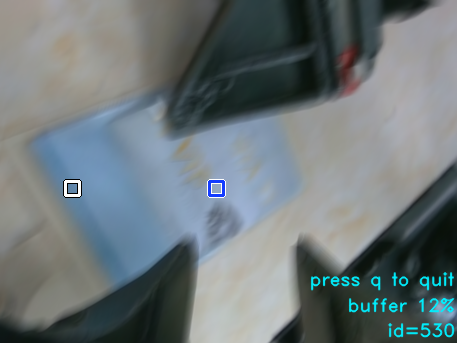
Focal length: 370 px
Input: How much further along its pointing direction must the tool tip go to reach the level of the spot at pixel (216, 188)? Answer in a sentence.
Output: The along-axis distance from the fingertips to the spot at pixel (216, 188) works out to 6.4 centimetres.
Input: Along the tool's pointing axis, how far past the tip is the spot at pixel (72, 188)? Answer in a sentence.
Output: Along the tool axis, the spot at pixel (72, 188) sits beyond the tool tip by 3.5 centimetres.
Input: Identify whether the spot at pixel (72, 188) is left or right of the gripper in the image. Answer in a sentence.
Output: Compared with the jaws, the spot at pixel (72, 188) is off to the left.
